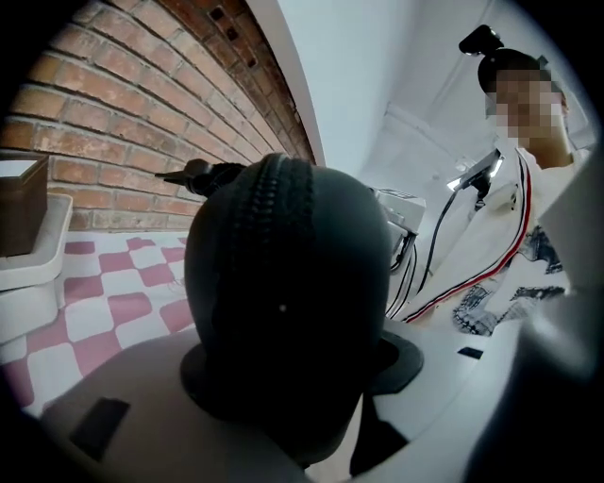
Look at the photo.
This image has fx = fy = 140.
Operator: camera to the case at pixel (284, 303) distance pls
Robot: Around 6.5 centimeters.
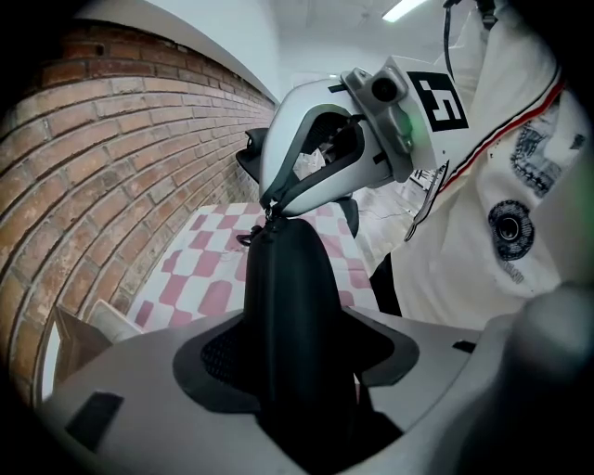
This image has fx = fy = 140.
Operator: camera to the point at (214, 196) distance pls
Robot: Around 66.4 centimeters.
